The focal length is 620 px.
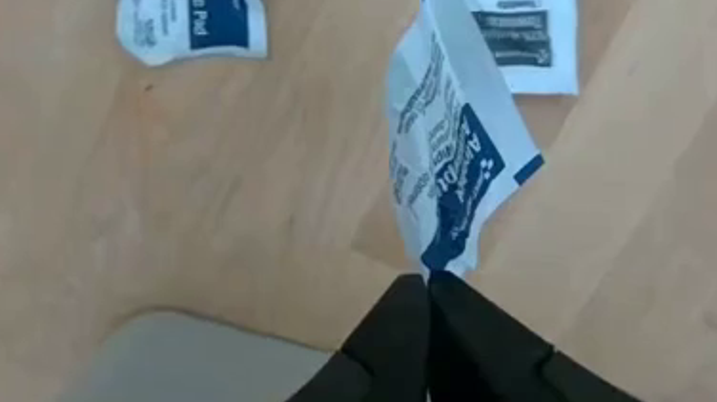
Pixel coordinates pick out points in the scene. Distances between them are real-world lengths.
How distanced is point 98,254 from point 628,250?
0.191m

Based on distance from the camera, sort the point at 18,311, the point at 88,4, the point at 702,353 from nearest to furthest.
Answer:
1. the point at 88,4
2. the point at 18,311
3. the point at 702,353

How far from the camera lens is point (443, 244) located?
0.111 meters

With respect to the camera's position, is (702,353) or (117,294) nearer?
(117,294)

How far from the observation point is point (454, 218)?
0.360 ft

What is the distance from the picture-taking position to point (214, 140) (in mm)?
203

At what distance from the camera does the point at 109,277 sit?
21.3cm

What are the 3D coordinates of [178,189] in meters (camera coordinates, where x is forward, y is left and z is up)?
(0.207, 0.060, 0.004)

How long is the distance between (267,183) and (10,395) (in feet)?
0.398

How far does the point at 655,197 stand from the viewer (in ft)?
0.744

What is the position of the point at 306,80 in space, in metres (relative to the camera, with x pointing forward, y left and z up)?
(0.201, 0.017, 0.039)

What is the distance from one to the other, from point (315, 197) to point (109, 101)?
2.88 inches

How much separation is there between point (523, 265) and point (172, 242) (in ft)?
0.413

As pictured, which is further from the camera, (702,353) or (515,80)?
(702,353)

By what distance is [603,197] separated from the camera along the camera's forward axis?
224 mm

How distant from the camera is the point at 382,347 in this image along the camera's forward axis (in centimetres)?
7.5

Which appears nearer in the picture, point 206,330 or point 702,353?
point 206,330

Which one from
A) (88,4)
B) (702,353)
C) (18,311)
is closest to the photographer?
(88,4)

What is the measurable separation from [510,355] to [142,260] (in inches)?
6.58

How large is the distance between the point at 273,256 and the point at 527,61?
108 millimetres

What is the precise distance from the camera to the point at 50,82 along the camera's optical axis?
0.631 ft

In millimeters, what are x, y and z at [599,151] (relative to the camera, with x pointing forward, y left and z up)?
(219, -86, 18)

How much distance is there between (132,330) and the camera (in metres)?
0.219
